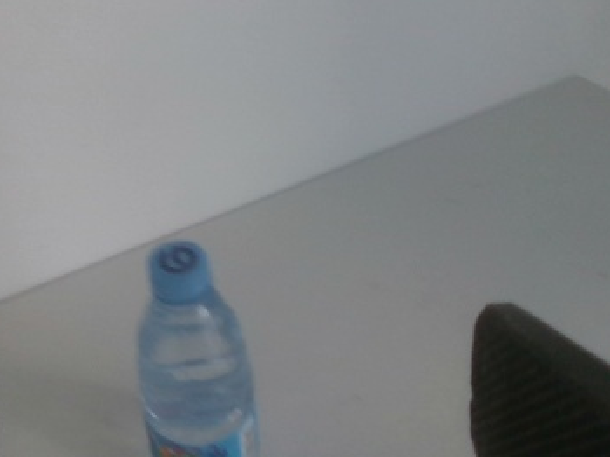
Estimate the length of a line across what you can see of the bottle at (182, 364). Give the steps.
Real size ~ 6.0 cm
Edge pixels: (137, 369), (248, 357)
Apparent size = sqrt((248 - 137)**2 + (369 - 357)**2) = 112 px
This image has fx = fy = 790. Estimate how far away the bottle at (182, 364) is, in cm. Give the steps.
Depth = focal length * real size / apparent size = 790 * 6.0 / 112 = 42.3 cm
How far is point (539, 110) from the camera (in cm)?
79.8
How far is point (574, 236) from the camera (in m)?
0.637
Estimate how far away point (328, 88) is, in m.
0.673
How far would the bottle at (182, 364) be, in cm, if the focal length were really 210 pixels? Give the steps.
Depth = focal length * real size / apparent size = 210 * 6.0 / 112 = 11.2 cm
